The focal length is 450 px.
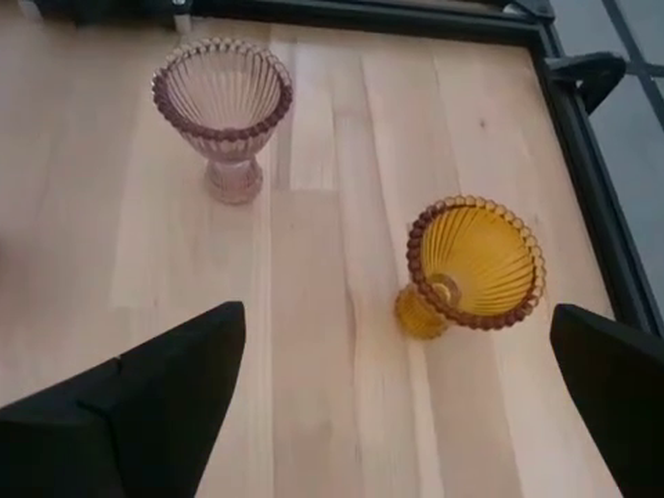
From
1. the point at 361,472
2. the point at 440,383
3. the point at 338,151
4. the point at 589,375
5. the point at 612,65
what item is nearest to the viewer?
the point at 589,375

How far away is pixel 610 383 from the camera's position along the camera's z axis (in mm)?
82

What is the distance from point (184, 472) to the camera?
0.08 meters

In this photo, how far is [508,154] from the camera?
35.6 cm

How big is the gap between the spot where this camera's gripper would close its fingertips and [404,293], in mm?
180

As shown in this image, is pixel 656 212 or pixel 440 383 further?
pixel 656 212

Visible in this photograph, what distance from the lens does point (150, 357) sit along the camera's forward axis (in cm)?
7.6

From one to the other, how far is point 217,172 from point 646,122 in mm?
1915

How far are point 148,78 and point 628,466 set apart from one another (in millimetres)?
365

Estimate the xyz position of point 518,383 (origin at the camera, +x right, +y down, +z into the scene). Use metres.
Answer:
(0.119, 0.086, 0.280)

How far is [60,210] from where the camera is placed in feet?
0.95

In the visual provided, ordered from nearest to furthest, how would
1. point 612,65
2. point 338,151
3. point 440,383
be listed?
point 440,383, point 338,151, point 612,65

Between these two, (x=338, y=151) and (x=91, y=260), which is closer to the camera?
(x=91, y=260)

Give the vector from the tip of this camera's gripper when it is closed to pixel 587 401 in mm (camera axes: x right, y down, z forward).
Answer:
(35, 14, -19)

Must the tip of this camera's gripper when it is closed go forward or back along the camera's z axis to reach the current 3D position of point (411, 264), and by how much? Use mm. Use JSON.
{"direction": "forward", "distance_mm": 108}

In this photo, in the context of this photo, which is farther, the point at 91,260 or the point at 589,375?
the point at 91,260

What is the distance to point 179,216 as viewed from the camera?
299 mm

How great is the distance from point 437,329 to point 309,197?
12.6 cm

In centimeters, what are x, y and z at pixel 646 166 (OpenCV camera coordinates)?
(114.8, -30.0, 155.1)

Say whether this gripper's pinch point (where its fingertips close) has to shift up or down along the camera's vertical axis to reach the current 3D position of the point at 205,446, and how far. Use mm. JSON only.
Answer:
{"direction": "down", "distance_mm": 20}

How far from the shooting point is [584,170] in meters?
0.35

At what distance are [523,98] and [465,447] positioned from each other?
293 millimetres

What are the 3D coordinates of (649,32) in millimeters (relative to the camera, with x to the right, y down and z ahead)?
(1415, -966, 1889)

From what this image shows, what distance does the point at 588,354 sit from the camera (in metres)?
0.09

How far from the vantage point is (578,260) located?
323 millimetres

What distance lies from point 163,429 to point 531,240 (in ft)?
0.65

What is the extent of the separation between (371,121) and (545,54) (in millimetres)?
181
